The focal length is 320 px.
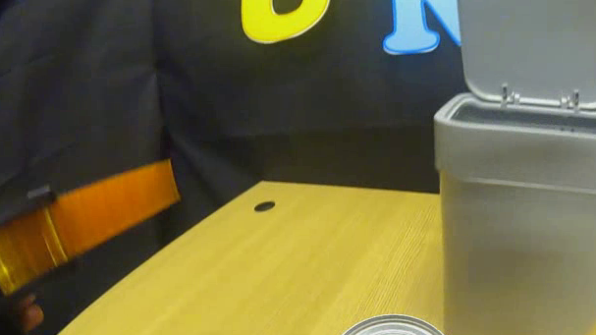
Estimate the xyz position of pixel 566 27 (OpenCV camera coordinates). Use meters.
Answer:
(0.273, -0.208, 0.224)

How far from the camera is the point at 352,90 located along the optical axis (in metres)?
0.67

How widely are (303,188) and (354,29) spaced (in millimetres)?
462

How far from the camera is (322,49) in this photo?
26.47 inches

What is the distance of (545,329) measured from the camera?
0.19 metres

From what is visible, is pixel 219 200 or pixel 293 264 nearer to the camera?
pixel 293 264

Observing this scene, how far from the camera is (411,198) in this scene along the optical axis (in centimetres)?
64.8

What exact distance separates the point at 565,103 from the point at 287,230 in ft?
1.79

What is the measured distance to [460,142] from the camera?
182 millimetres

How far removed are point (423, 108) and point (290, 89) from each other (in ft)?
1.07

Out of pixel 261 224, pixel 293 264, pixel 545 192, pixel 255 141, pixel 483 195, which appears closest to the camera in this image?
pixel 545 192

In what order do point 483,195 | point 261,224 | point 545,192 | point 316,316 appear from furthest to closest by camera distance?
1. point 261,224
2. point 316,316
3. point 483,195
4. point 545,192

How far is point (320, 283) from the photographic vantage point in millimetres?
438

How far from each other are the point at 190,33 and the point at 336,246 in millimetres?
793

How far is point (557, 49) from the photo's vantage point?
0.805 feet

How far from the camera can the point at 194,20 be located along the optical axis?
0.80 meters

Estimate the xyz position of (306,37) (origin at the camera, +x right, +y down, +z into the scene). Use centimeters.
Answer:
(-0.1, -34.4, 67.9)

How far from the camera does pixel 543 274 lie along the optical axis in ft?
0.58

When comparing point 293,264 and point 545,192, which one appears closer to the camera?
point 545,192

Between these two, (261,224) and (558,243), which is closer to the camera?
(558,243)

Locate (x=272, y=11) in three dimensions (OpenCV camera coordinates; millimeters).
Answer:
(-95, -439, 689)

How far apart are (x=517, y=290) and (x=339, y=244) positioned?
0.36m

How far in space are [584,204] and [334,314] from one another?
0.33m
